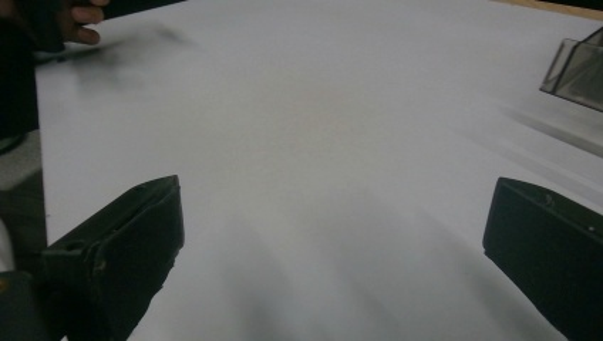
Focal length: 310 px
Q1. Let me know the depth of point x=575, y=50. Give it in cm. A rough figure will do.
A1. Depth: 16cm.

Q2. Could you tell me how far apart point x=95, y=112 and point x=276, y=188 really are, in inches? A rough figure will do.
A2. About 8in apart.

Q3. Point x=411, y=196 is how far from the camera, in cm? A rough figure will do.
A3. Somewhere near 17cm.

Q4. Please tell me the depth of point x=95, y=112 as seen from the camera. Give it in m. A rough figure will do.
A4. It's 0.27m away.

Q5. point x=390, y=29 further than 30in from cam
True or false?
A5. false

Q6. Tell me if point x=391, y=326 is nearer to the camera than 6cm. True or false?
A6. false

